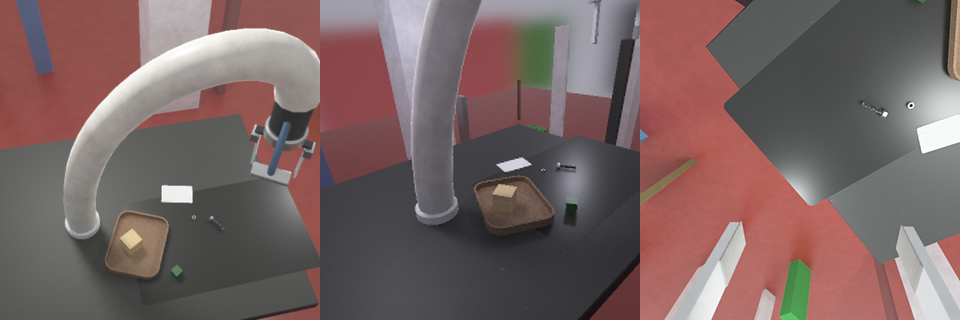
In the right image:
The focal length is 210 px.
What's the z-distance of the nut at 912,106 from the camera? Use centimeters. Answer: approx. 35.2 cm
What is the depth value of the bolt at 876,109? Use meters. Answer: approx. 0.356 m
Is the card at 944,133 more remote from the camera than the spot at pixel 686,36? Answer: no
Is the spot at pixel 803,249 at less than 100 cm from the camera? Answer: no
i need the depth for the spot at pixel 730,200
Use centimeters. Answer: approx. 168.1 cm
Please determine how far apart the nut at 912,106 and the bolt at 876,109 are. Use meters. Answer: approx. 0.064 m
